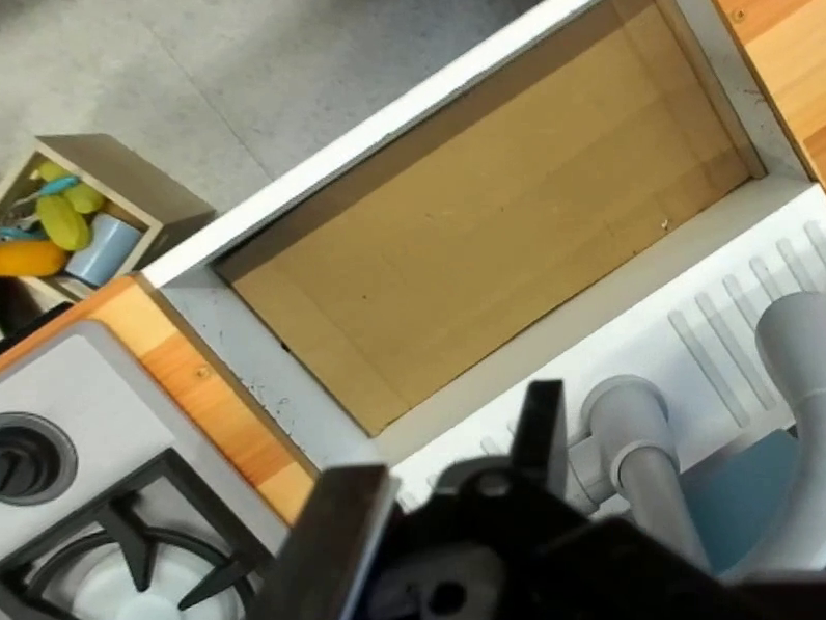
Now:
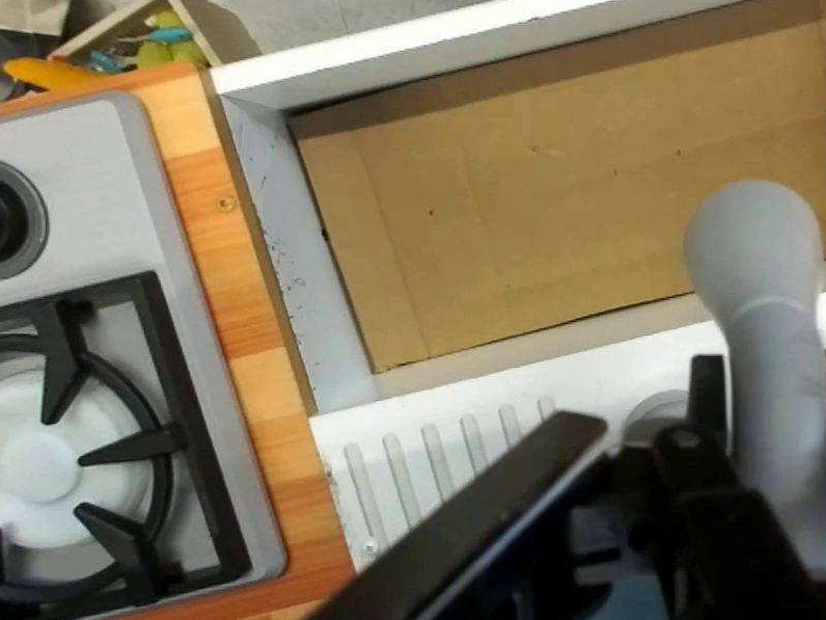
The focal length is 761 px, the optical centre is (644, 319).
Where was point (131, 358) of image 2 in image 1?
[182, 518]
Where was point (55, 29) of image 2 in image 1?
out of view
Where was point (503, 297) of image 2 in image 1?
[451, 341]
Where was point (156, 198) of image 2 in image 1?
[147, 391]
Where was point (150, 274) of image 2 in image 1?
[169, 451]
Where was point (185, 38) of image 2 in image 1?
[74, 183]
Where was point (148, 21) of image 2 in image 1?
[33, 176]
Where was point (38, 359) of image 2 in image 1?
[111, 546]
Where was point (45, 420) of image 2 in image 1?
[139, 587]
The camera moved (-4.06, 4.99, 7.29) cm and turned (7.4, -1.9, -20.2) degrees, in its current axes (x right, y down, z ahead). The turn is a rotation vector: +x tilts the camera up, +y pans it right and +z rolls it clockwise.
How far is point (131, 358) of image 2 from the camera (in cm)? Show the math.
Same point in image 1: (182, 518)
Lens distortion: small
Corrected for the turn = (182, 518) rotated by (-7.4, 1.9, 20.2) degrees = (146, 447)
Disparity in y = 447 - 358 = 89 px
Pixels from centre = 447 - 319 = 128 px
Depth = (focal length * move down - pixels from centre * move ahead) / disparity = (761 * 4.99 - 128 * 7.29) / 89 = (3797.39 - 933.12) / 89 = 2864.27 / 89 = 32.2 cm
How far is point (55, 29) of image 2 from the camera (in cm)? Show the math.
Same point in image 1: out of view, so can't triangulate
Depth by eye: about 78.4 cm
